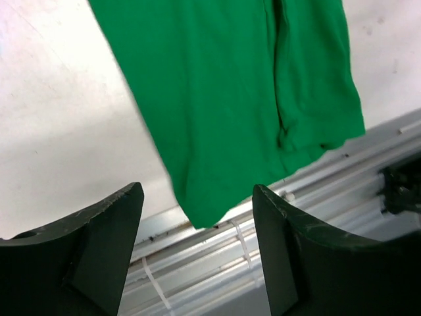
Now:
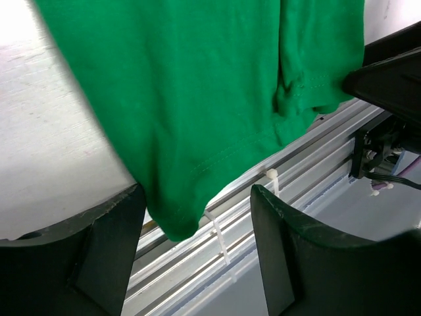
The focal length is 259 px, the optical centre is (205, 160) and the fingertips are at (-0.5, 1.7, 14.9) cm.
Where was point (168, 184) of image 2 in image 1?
[191, 188]
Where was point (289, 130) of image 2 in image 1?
[294, 161]
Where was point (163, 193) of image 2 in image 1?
[188, 193]
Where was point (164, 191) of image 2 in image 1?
[188, 192]
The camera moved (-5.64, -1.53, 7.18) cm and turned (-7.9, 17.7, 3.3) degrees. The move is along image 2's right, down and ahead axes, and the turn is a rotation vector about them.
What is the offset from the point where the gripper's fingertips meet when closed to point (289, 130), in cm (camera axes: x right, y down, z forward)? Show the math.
In image 1: (294, 161)
Lens distortion: small
Without the rotation = (294, 161) rotated by (7.9, -17.7, -3.3) degrees = (210, 123)
Disparity in x = 210 - 289 = -79 px
Pixels from centre = 210 - 205 = 5 px
Depth = (focal length · move right - pixels from centre · move ahead) / disparity = (259 · (-5.64) - 5 · 7.18) / (-79) = (-1460.76 - 35.9) / (-79) = -1496.66 / (-79) = 18.9 cm
Right of the camera = (x - centre x) · depth / focal length = (289 - 205) · 18.9 / 259 = 6.1 cm
Down from the camera = (y - centre y) · depth / focal length = (130 - 160) · 18.9 / 259 = -2.2 cm
Offset = (right, down, depth) - fingertips = (6.1, -2.2, 18.9) - (-0.5, 1.7, 14.9) = (6.6, -3.9, 4.0) cm
Would closing now pinch that exact spot? no
